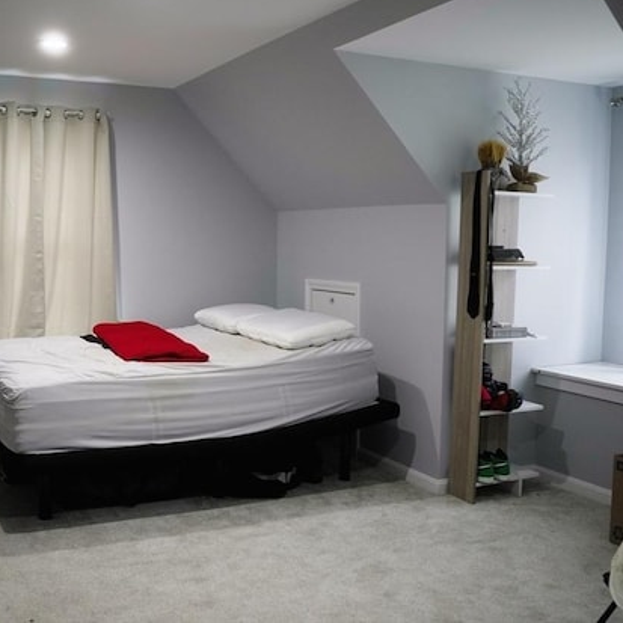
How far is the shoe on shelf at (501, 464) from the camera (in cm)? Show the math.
Edges: (497, 448), (503, 477)
True span ~ 15.6 cm
Apparent span = sqrt((503 - 497)**2 + (477 - 448)**2) = 30 px
Focal length ~ 730 px
Distance = focal length * true span / apparent span = 730 * 15.6 / 30 = 379.6 cm
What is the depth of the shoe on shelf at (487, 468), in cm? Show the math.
Edges: (483, 451), (487, 482)
True span ~ 16.1 cm
Apparent span = sqrt((487 - 483)**2 + (482 - 451)**2) = 31 px
Distance = focal length * true span / apparent span = 730 * 16.1 / 31 = 379.1 cm
